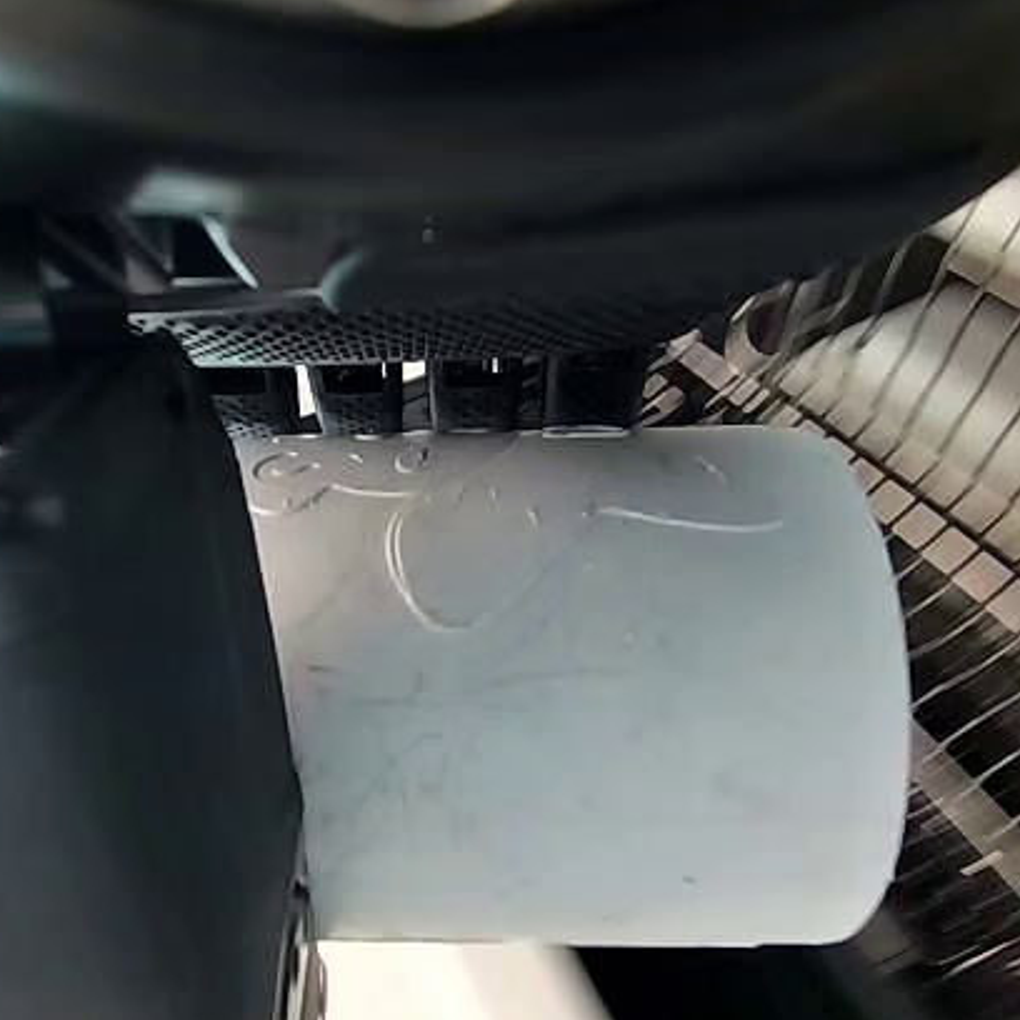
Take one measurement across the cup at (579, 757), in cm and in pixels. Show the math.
Real size ≈ 5.8 cm
Edges: (570, 440), (585, 947)
Apparent size = √((585 - 570)² + (947 - 440)²) = 507 px
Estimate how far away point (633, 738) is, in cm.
7.5
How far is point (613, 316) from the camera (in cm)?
7.3
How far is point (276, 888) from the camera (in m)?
0.066
